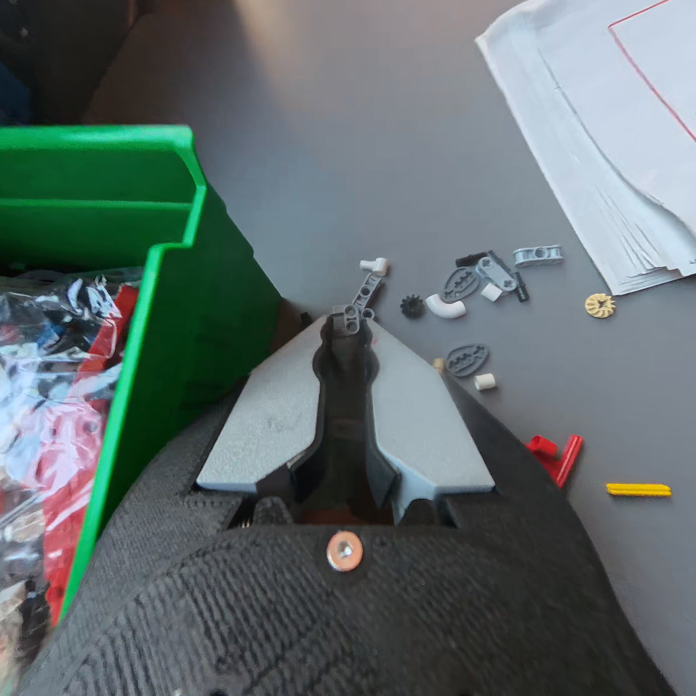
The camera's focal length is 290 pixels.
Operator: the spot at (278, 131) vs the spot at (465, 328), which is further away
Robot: The spot at (278, 131)
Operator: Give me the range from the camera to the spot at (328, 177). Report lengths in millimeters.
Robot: 192mm
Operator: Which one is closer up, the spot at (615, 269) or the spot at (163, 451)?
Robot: The spot at (163, 451)
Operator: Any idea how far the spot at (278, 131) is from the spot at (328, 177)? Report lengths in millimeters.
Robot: 55mm
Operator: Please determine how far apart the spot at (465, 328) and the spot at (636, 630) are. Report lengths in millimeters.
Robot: 148mm
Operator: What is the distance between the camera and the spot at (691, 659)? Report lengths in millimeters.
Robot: 120mm
